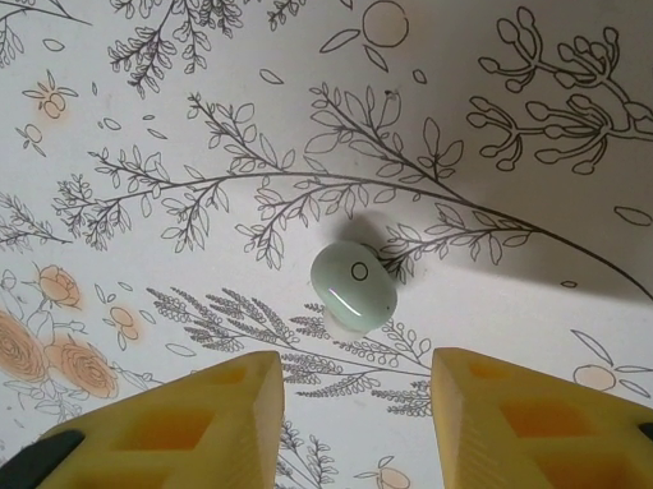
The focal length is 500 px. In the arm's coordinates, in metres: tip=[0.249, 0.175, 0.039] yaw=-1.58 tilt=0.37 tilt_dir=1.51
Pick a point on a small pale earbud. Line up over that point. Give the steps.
Small pale earbud: pixel (352, 284)
Going straight down, the gripper lands at: (385, 314)
Error right in the picture: about -0.007 m
Error up in the picture: about 0.007 m
Picture right, in the arm's axes = (cos(yaw), sin(yaw)) = (cos(-1.58), sin(-1.58)) = (-0.009, -1.000)
Picture up, in the arm's axes = (-sin(yaw), cos(yaw)) = (1.000, -0.009)
Move = error right * picture right + error up * picture up = -0.007 * (-0.009, -1.000) + 0.007 * (1.000, -0.009) = (0.007, 0.007) m
Target = tip + move = (0.249, 0.175) + (0.007, 0.007) = (0.256, 0.182) m
Length of the move = sqrt(0.007^2 + 0.007^2) = 0.010 m
Lined up before the move (within 0.02 m)? 0.010 < 0.02, so yes
